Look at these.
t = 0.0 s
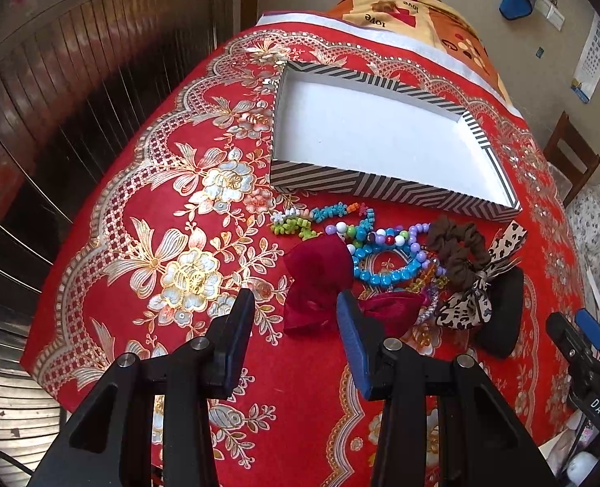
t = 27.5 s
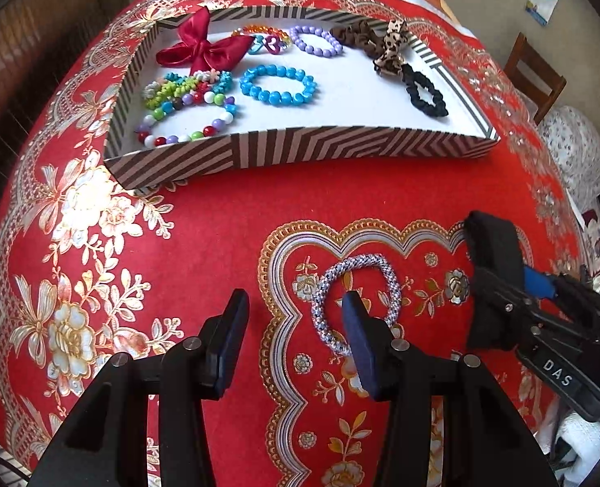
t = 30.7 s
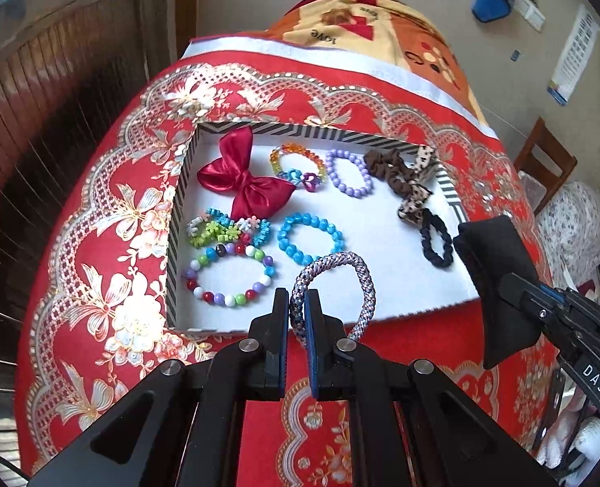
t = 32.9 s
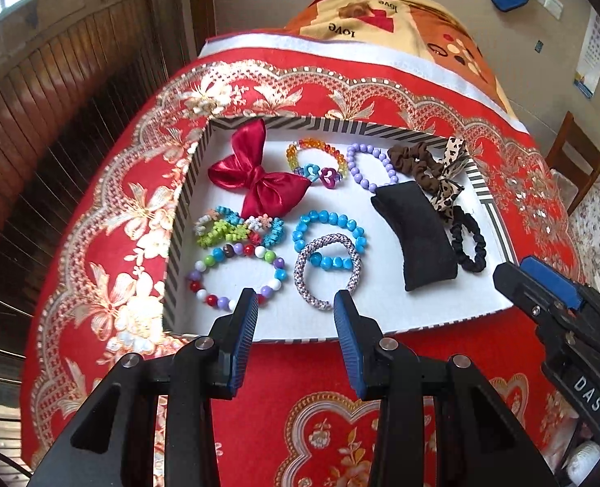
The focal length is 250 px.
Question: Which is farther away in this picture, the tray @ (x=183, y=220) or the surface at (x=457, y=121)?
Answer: surface at (x=457, y=121)

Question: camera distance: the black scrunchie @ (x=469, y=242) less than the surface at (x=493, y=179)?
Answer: Yes.

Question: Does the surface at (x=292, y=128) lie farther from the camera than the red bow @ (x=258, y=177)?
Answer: Yes.

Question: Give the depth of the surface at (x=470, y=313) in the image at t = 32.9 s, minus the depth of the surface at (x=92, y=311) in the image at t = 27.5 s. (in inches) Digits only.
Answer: 3.5

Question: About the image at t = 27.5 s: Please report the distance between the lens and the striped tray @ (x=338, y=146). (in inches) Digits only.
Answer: 6.0

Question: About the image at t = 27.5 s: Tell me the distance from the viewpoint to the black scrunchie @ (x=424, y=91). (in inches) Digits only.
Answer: 9.1

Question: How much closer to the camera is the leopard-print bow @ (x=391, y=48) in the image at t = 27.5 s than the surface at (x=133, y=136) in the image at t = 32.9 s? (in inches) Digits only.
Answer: 3.9

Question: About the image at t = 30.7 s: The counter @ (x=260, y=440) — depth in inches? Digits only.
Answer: 6.3

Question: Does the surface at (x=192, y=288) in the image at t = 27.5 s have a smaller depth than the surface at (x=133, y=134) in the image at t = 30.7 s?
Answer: Yes.

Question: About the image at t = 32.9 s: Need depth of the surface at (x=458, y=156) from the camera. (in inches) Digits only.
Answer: 10.0

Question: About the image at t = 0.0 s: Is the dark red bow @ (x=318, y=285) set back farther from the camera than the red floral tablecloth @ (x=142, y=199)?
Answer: No.

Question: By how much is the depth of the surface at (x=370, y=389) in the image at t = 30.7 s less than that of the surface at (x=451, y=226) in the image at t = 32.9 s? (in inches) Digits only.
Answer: 7.2

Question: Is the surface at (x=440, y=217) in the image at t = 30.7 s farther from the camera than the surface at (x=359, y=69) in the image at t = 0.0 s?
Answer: No.

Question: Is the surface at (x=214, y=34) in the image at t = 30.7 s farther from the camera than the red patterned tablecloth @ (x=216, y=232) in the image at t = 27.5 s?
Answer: Yes.

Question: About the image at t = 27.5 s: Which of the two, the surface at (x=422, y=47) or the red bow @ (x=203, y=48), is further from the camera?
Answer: surface at (x=422, y=47)

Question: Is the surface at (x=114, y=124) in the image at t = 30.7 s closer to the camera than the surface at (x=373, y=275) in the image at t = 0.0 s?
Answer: No.

